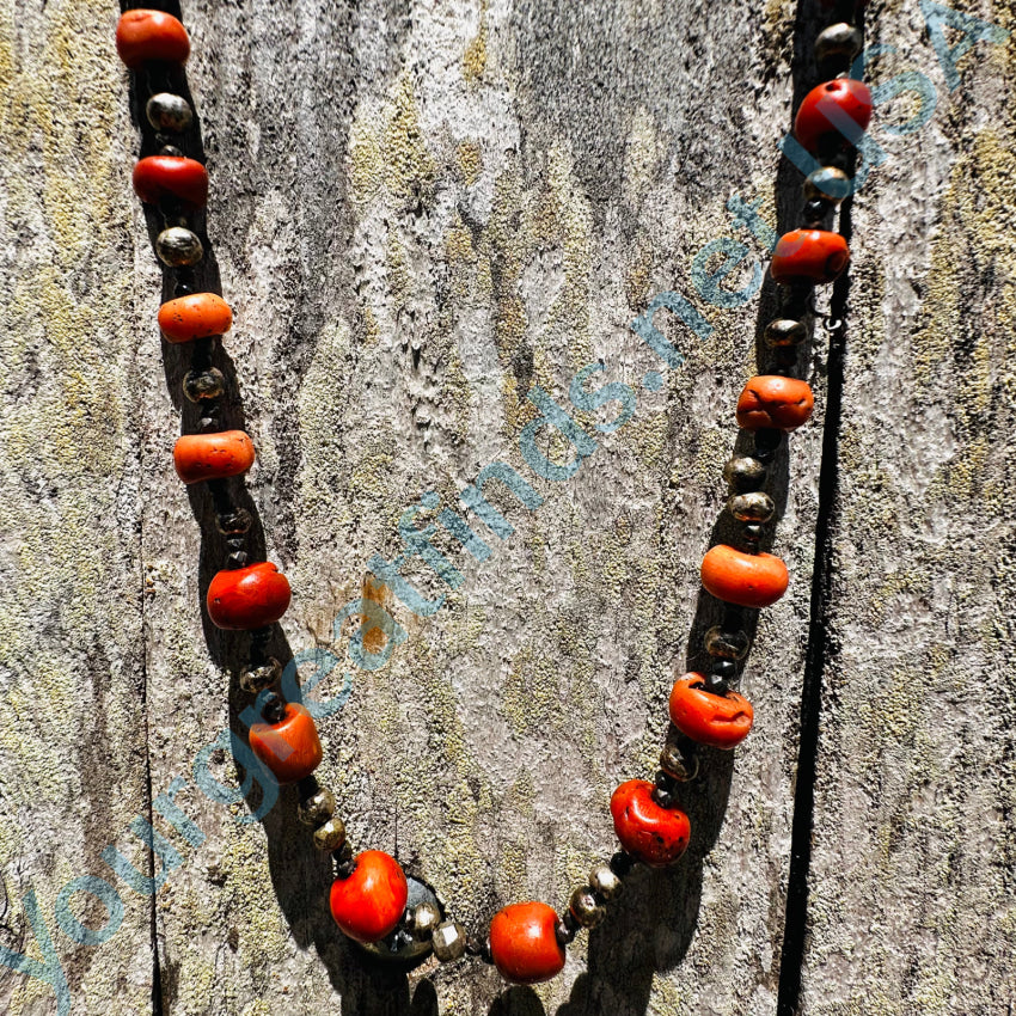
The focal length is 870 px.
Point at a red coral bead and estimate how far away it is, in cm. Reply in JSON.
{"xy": [369, 898], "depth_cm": 9.6}
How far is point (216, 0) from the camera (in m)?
0.097
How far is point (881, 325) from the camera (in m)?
0.095
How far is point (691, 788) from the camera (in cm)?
10.0
